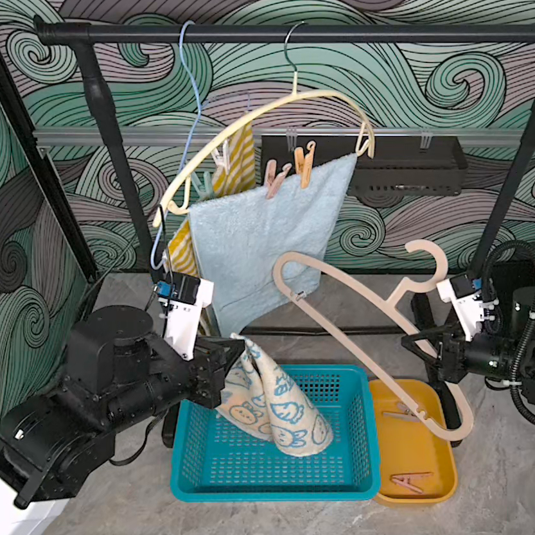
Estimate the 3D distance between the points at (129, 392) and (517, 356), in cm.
44.5
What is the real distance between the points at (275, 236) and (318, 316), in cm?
16.1
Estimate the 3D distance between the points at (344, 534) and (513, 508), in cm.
31.2
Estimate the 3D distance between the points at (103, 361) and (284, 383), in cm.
31.5
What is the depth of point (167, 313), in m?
0.497
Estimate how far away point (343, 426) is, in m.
0.959
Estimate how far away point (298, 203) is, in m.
0.722
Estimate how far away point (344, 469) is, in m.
0.895
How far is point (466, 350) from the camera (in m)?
0.639
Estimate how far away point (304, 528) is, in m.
0.828
